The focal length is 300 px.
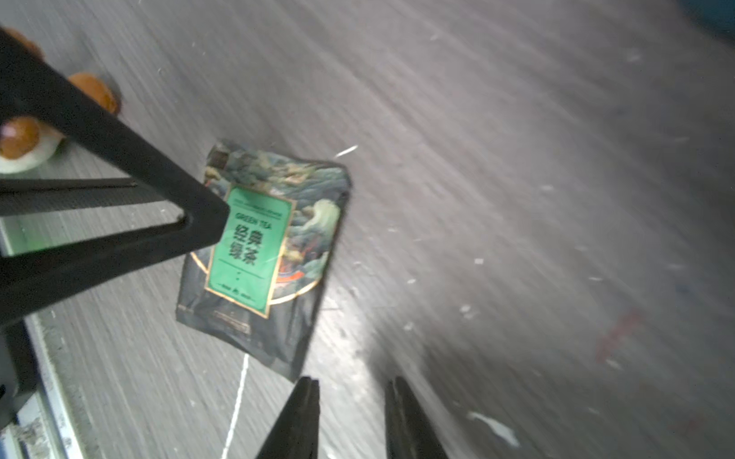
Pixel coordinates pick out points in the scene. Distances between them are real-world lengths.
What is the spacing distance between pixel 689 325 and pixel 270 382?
146 mm

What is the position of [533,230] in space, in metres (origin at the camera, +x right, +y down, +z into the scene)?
(0.056, 0.000, 0.104)

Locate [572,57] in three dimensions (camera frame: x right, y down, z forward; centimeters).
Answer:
(7.1, -5.6, 10.4)

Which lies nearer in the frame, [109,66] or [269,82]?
[269,82]

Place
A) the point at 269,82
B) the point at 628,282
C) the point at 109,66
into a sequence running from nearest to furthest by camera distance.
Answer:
the point at 628,282 < the point at 269,82 < the point at 109,66

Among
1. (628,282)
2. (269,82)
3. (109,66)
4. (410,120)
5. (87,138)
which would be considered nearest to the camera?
(87,138)

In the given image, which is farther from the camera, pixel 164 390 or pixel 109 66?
pixel 109 66

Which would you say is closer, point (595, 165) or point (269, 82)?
point (595, 165)

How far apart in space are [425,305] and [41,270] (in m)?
0.110

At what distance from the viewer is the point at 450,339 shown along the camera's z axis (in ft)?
0.362

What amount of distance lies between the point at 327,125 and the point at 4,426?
26.4 centimetres

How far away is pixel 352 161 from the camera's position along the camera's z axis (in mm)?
127

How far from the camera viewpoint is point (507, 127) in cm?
10.9

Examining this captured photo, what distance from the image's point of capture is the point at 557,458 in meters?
0.098

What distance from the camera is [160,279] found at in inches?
6.14

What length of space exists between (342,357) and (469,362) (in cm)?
4.8

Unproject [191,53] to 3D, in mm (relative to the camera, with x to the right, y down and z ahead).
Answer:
(-98, -91, 162)

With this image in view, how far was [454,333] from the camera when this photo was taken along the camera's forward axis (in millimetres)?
110

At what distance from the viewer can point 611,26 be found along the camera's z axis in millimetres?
101

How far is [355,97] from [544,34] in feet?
0.239

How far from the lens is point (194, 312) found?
141mm

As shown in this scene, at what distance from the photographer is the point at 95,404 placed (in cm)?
16.5

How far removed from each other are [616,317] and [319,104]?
5.17 inches
